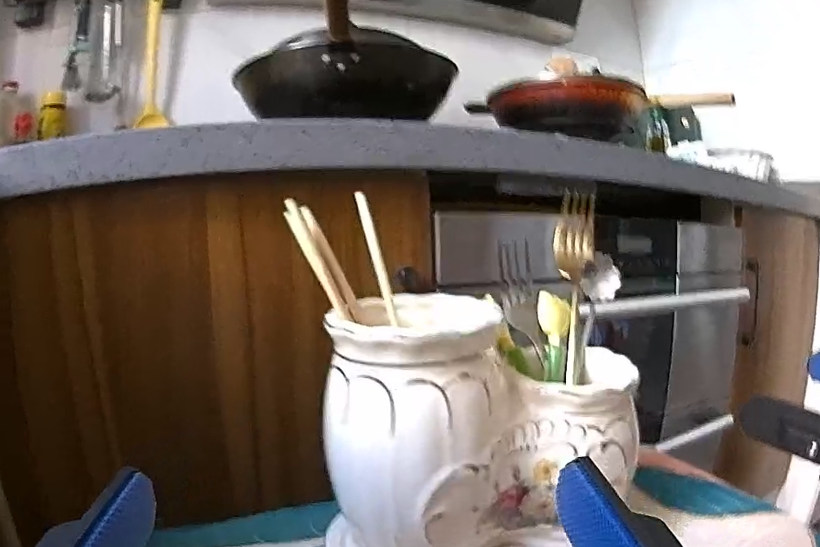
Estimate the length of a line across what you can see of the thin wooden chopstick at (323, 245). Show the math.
True size ≈ 5.6 cm
Edges: (302, 205), (356, 310)
Size in pixels = √((356 − 302)² + (310 − 205)²) = 118 px
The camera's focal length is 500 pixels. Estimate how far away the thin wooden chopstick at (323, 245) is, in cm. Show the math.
Distance from the camera = focal length × true size / size in pixels = 500 × 5.6 / 118 = 23.7 cm
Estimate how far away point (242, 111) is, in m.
0.926
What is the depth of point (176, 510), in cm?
45.7
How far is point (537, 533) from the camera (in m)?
0.239
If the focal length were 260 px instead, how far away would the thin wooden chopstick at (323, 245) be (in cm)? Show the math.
Distance from the camera = focal length × true size / size in pixels = 260 × 5.6 / 118 = 12.3 cm
